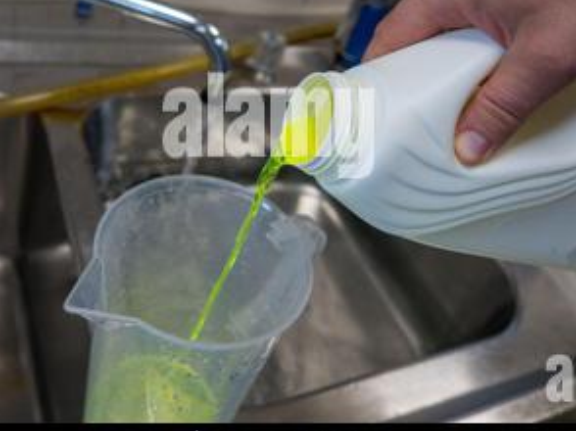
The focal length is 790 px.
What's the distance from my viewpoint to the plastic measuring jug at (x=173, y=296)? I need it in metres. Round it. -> 0.48m.
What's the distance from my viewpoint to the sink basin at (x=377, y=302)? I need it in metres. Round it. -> 0.70m.
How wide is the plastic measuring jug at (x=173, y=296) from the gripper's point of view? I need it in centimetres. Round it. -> 16cm.
